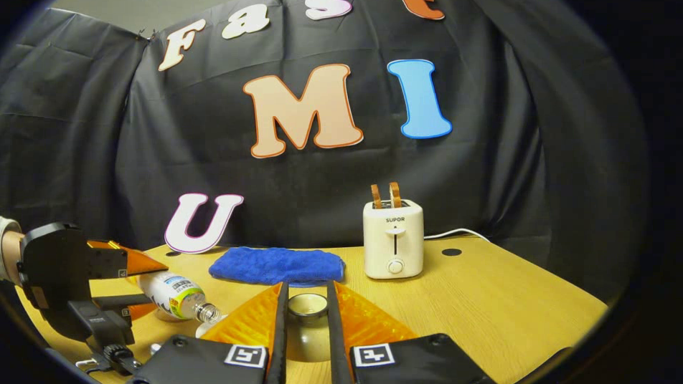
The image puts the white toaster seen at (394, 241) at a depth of 44.5 cm.
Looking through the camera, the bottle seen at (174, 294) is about 17.8 cm away.
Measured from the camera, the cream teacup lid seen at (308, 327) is 10.8 cm away.
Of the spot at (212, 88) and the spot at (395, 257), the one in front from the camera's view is the spot at (395, 257).
